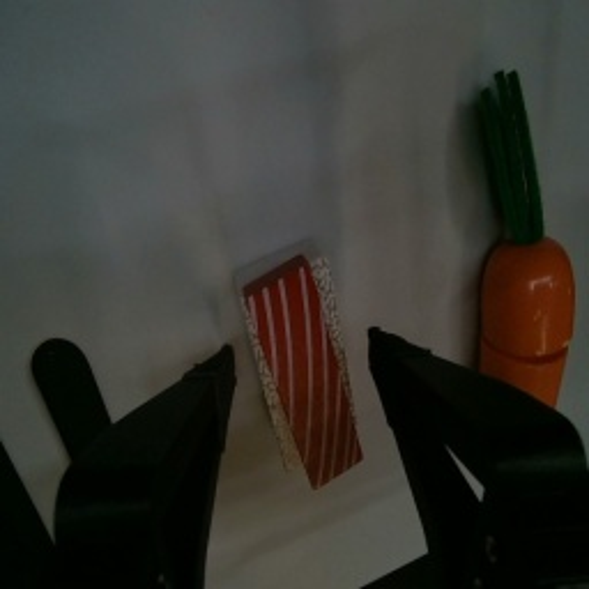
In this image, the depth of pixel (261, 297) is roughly 0.13 m.
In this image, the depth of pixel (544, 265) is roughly 0.15 m.
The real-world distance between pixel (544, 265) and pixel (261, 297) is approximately 0.12 m.
